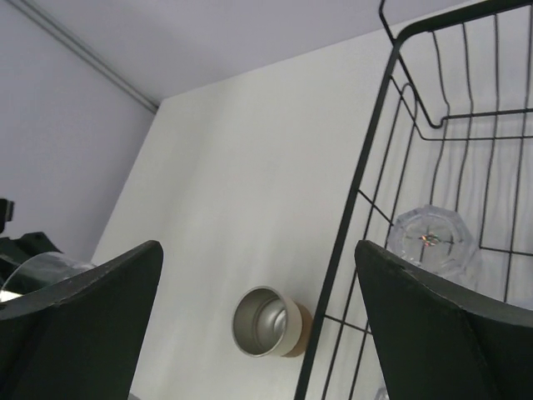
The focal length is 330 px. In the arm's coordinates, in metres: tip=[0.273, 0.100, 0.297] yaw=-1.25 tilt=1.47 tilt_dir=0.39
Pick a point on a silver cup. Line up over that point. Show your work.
Silver cup: pixel (264, 321)
Going straight down, the gripper lands at: (400, 341)
Error right in the picture ≈ -0.158 m
Error up in the picture ≈ 0.037 m
Picture right, in the arm's axes = (cos(yaw), sin(yaw)) = (cos(-1.25), sin(-1.25)) = (0.315, -0.949)
Picture up, in the arm's axes = (-sin(yaw), cos(yaw)) = (0.949, 0.315)
Move = error right · picture right + error up · picture up = -0.158 · (0.315, -0.949) + 0.037 · (0.949, 0.315) = (-0.015, 0.162) m
New position = tip + move = (0.273, 0.100) + (-0.015, 0.162) = (0.258, 0.262) m
Distance to move = √((-0.015)² + 0.162²) = 0.163 m
Lined up to begin with (within 0.02 m)? 0.163 ≥ 0.02, so no
